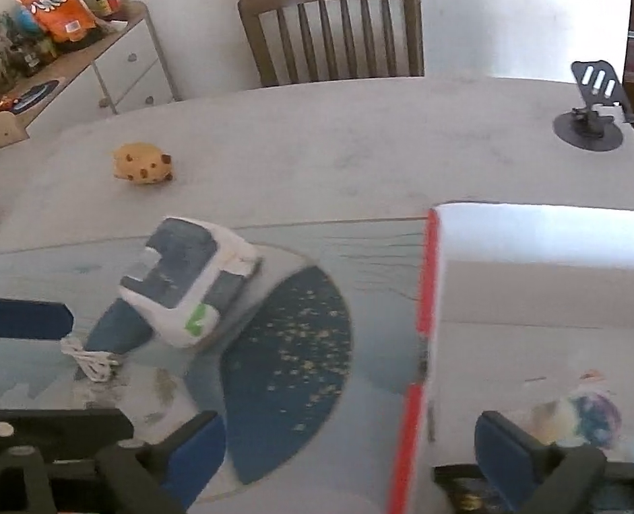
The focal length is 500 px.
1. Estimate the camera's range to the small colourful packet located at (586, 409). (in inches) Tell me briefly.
Somewhere near 9.6 inches.
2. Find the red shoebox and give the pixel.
(404, 449)
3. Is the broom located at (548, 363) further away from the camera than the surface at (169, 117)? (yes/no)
I don't see any broom in this image.
